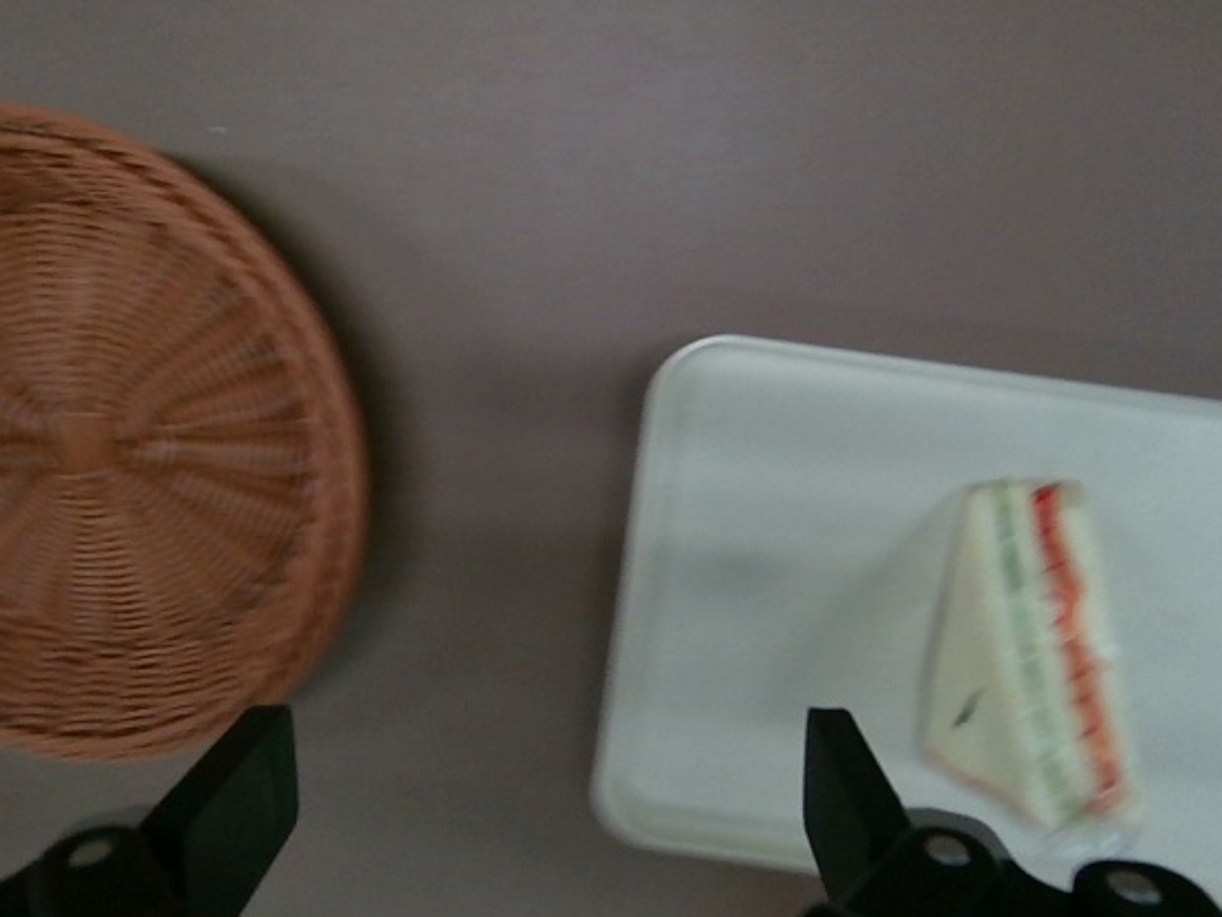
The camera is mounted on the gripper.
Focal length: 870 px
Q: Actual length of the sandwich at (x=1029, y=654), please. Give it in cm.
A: Judging from the image, the sandwich at (x=1029, y=654) is about 14.5cm long.
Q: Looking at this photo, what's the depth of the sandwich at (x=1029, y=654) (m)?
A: From where the picture was taken, the sandwich at (x=1029, y=654) is about 0.353m away.
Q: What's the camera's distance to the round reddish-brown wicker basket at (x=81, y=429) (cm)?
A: The distance between the lens and the round reddish-brown wicker basket at (x=81, y=429) is 40.8cm.
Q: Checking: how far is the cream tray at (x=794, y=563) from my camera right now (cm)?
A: Along the camera's viewing axis, the cream tray at (x=794, y=563) is 41.4cm out.
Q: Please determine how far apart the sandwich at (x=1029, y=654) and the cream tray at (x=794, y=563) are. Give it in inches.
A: Measured point to point, the sandwich at (x=1029, y=654) and the cream tray at (x=794, y=563) are 4.2in apart.
